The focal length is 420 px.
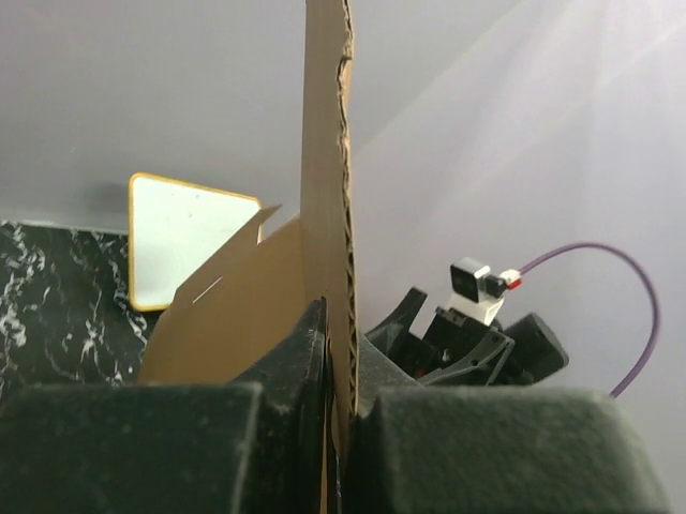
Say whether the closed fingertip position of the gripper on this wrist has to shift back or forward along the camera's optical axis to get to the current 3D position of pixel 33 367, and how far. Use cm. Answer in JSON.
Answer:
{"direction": "forward", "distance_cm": 35.0}

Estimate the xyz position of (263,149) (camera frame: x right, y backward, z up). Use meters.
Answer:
(-0.139, -0.814, 0.214)

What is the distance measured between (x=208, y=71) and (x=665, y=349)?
31.08 inches

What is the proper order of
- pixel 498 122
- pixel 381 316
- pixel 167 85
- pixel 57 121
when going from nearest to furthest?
1. pixel 57 121
2. pixel 167 85
3. pixel 498 122
4. pixel 381 316

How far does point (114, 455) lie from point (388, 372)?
0.062m

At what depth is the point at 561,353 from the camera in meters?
0.444

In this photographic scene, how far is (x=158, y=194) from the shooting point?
0.665 meters

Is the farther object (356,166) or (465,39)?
(356,166)

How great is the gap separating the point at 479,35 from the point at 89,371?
87.5 cm

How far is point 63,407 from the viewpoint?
33 millimetres

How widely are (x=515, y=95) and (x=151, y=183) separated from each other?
2.130 ft

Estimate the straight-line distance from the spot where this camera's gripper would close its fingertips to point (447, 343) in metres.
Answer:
0.359

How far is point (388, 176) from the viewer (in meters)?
0.909

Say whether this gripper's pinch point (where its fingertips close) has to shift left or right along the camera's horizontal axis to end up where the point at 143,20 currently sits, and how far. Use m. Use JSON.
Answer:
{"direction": "left", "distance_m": 0.235}

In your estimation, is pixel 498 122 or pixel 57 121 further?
pixel 498 122

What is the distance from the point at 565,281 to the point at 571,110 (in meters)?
0.287

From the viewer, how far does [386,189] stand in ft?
2.986

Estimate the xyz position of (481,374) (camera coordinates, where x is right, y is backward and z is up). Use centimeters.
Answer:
(14.9, -42.5, -11.6)

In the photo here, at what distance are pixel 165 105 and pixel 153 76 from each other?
0.053 meters

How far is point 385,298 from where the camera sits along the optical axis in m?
0.894

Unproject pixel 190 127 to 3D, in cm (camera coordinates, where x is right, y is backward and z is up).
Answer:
(-23.6, -68.1, 21.5)

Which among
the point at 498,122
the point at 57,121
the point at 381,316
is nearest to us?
the point at 57,121

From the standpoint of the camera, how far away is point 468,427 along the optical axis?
0.103ft

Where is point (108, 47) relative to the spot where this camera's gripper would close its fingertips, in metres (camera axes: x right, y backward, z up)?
(-0.280, -0.367, 0.283)

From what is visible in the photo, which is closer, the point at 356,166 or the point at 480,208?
the point at 480,208

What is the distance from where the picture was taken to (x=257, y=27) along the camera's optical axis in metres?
0.603

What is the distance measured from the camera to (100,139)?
608 mm
